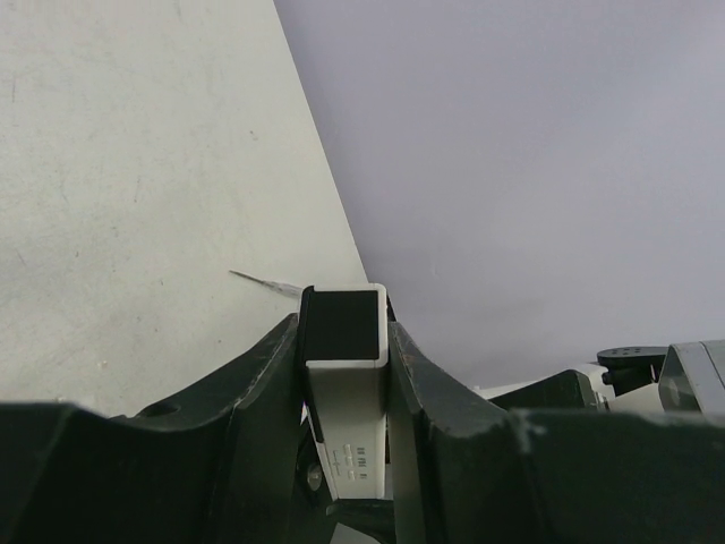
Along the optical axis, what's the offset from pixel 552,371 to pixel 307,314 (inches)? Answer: -26.2 in
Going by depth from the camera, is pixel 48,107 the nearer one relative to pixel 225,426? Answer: No
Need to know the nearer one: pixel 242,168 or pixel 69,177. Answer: Pixel 69,177
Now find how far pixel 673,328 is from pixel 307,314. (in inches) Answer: 30.9 in
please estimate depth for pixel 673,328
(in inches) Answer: 28.0 in
